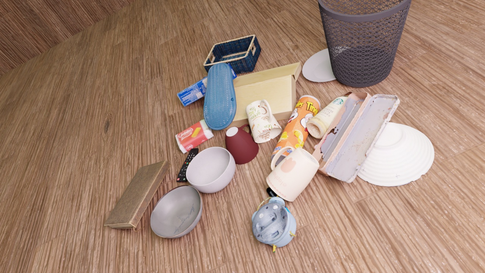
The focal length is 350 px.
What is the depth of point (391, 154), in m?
0.73
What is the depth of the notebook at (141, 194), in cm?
98.1
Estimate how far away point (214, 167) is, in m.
0.90
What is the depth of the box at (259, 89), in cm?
110.1
